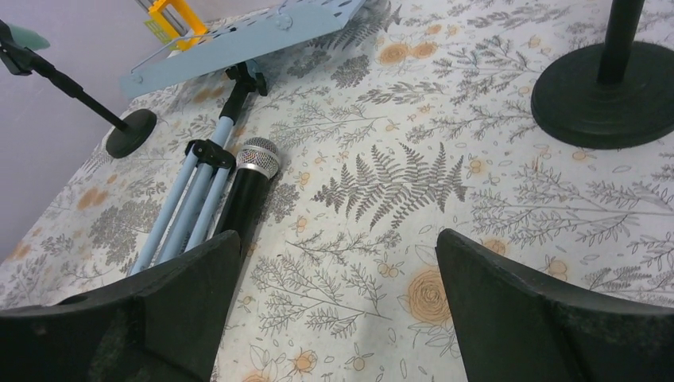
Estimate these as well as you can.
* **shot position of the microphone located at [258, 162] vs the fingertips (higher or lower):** higher
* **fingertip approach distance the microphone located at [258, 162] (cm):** 19
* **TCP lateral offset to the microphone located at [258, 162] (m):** 0.09 left
